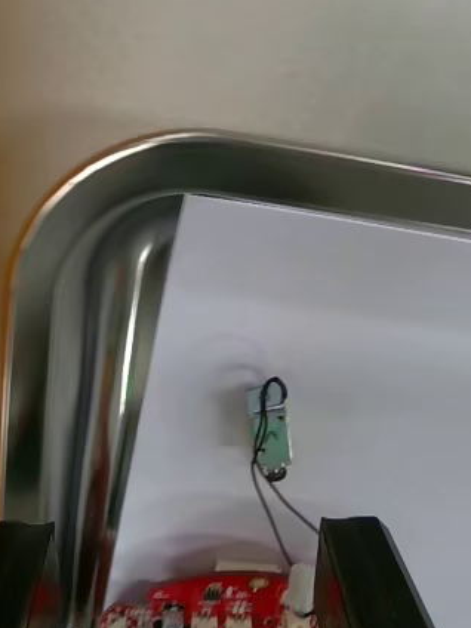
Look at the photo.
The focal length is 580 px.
Question: What's the camera depth reading for the surface at 227,573?
Options: 1 in | 4 in | 2 in | 7 in
Answer: 7 in

Question: Quick check: how far is the surface at 132,493 from the surface at 394,240?
Options: 4 in | 3 in | 7 in | 11 in
Answer: 4 in

Question: Has the surface at 378,255 got more than 9 in of space between it and the camera?
Options: No | Yes
Answer: No

